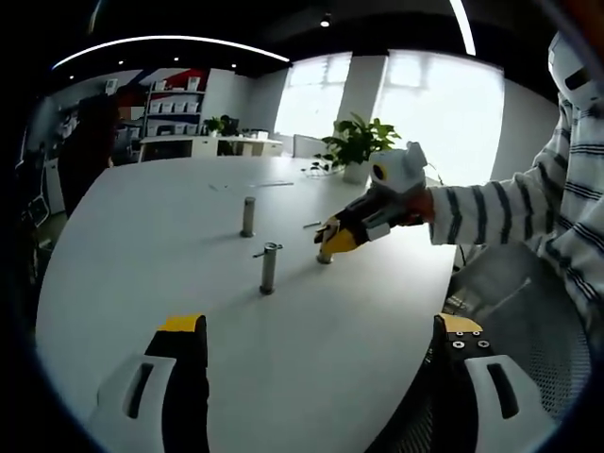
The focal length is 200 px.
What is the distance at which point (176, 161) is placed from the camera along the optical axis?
0.733m

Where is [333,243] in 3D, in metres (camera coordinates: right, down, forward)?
(0.023, 0.016, 0.270)

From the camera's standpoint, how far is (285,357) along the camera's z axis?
6.26 inches

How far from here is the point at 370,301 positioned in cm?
25.4

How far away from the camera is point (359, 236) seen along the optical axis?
0.872 feet

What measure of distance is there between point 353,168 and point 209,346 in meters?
0.954

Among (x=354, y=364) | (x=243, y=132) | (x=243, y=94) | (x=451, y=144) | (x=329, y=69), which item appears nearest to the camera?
(x=354, y=364)

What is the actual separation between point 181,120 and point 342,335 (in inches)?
212.34

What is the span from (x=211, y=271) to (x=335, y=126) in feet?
3.175

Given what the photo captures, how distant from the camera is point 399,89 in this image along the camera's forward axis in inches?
82.66

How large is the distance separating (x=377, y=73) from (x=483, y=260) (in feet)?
10.116

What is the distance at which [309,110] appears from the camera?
10.978ft

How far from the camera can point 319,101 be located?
123.67 inches

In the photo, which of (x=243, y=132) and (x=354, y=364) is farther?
(x=243, y=132)

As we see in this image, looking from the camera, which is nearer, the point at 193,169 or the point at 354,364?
the point at 354,364

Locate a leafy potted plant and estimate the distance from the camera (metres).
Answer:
(357, 146), 0.898 metres

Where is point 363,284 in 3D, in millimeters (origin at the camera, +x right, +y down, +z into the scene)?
(71, 80, 285)

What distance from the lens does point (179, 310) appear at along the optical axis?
0.546 feet
